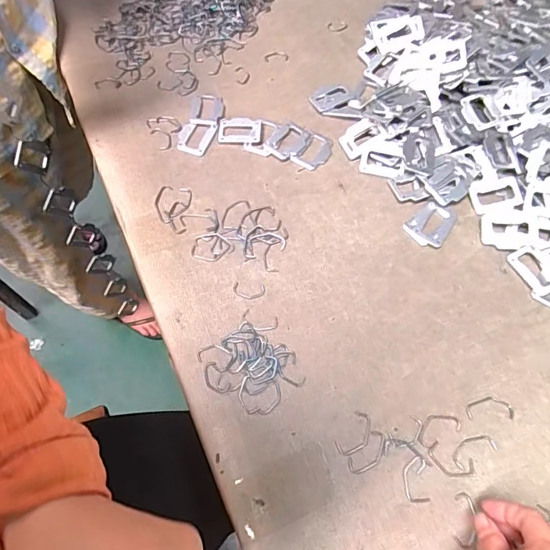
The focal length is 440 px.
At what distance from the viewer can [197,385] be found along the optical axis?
0.392 meters

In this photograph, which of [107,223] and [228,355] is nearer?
[228,355]

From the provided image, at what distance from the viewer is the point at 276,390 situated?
0.396m

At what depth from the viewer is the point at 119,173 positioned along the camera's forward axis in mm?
496

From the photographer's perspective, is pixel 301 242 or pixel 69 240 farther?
pixel 69 240

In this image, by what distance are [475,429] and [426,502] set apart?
0.253 ft

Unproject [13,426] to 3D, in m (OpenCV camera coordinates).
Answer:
(-0.129, 0.075, 0.220)

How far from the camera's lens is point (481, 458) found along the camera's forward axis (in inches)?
14.86

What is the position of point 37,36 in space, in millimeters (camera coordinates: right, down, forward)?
(-291, -292, 543)

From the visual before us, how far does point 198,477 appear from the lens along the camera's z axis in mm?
508

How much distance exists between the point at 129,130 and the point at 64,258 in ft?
1.231

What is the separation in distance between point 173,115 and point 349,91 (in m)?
0.222

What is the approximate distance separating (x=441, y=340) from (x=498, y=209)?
0.565 ft

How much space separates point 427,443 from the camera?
15.03 inches

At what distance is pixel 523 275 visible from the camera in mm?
458

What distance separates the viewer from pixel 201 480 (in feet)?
1.666

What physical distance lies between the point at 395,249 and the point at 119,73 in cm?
40.9

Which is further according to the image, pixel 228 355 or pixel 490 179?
pixel 490 179

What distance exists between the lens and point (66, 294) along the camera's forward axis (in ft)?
3.056

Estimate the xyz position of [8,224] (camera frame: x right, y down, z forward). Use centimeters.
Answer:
(-40.8, -7.7, 67.8)

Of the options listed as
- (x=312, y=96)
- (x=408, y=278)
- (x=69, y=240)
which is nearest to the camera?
(x=408, y=278)

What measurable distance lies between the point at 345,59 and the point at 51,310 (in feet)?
3.406

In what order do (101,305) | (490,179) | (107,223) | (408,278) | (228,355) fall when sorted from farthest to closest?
(107,223), (101,305), (490,179), (408,278), (228,355)
